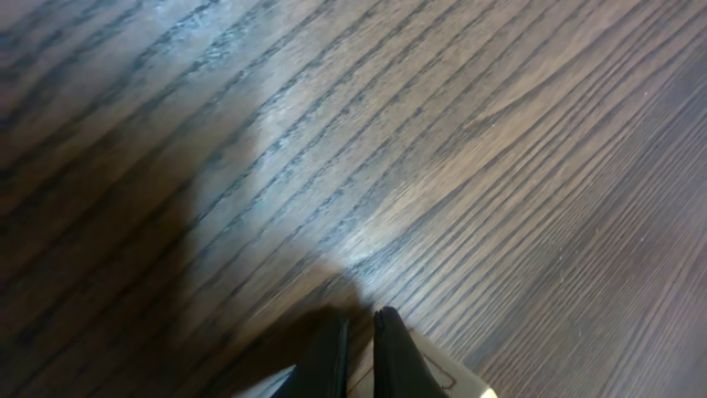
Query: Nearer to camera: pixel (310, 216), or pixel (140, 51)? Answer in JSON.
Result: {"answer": "pixel (140, 51)"}
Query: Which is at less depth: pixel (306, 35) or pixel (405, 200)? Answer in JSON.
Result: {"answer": "pixel (306, 35)"}
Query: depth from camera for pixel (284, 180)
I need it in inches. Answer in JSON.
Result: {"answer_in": 3.3}
